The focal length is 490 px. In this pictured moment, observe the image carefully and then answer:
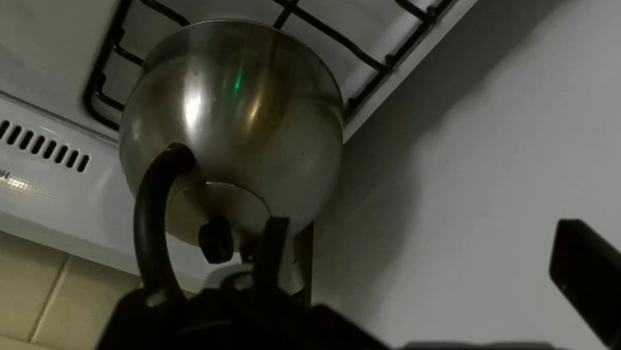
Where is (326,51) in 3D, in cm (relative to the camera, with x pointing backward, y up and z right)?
(-44.6, 11.2, 1.5)

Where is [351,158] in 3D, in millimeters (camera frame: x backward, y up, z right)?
(-669, 23, 57)

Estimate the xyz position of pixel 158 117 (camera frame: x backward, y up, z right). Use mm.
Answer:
(-363, 42, -111)

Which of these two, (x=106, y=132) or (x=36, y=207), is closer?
(x=36, y=207)

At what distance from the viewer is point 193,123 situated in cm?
35.2

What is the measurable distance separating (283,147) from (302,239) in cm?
33.5

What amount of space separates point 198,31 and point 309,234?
14.39 inches

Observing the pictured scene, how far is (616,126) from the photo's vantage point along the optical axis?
35.6 cm

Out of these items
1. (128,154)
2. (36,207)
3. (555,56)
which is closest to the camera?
(128,154)

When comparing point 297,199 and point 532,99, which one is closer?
point 297,199

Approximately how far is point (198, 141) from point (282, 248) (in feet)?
0.752

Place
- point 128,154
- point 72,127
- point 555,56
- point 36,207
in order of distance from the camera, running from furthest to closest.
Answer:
point 72,127 > point 36,207 > point 555,56 > point 128,154

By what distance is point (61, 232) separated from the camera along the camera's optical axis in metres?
0.479

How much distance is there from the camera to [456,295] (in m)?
0.427

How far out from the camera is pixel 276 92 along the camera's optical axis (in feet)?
1.214

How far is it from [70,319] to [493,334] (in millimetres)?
418

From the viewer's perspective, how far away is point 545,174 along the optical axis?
1.295 feet

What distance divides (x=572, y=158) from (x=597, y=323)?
28.5 cm

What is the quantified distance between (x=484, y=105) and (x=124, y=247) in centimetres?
39.3

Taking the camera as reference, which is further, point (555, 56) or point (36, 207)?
point (36, 207)

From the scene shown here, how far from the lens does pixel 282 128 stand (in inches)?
14.46

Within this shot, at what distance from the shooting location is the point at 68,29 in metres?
0.441

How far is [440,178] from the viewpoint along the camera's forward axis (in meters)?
0.504
